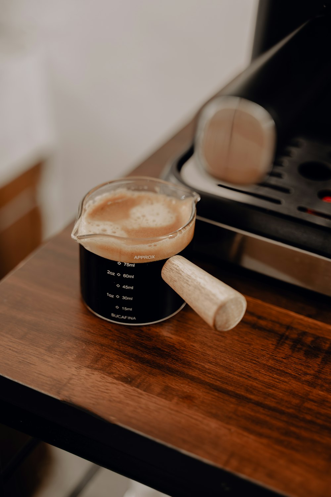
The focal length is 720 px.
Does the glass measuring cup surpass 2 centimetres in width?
yes
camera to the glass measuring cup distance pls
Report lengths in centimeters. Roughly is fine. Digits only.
36
